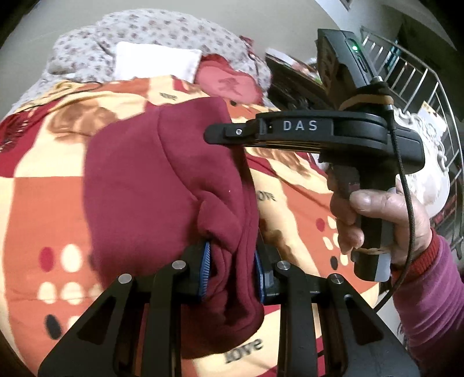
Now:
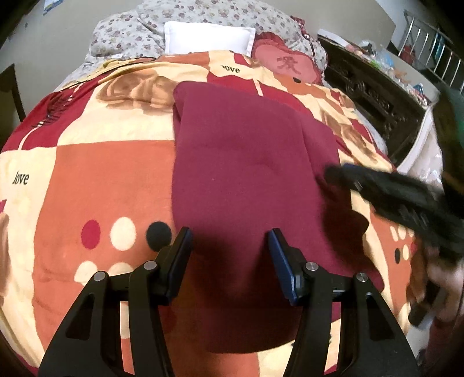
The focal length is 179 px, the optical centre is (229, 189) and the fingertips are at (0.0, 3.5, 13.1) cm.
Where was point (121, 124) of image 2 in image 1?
[65, 160]
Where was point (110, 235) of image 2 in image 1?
[61, 260]
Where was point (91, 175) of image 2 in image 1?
[43, 207]
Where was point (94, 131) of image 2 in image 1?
[43, 165]
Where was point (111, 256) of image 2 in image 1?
[64, 277]
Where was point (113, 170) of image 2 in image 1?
[60, 203]
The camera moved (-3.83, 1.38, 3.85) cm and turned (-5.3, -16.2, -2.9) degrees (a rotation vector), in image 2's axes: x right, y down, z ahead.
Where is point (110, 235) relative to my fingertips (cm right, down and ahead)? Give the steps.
Match in image 1: (61, 260)
Lens distortion: too large to triangulate
Estimated depth ≈ 15.5 cm
Right of the camera ≈ -12.6 cm
Down from the camera ≈ 4.9 cm
Offset = (right, down, depth) - fingertips = (-12.6, 4.9, 15.5) - (0.0, 3.5, 13.1) = (-12.6, 1.4, 2.4) cm
Between the fingers? no
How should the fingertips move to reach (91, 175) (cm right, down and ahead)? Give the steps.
Match in image 1: (43, 207)
Lens distortion: too large to triangulate
Estimated depth ≈ 17.2 cm
Right of the camera ≈ -17.1 cm
Down from the camera ≈ -1.8 cm
Offset = (right, down, depth) - fingertips = (-17.1, -1.8, 17.2) - (0.0, 3.5, 13.1) = (-17.1, -5.3, 4.1) cm
Between the fingers? no
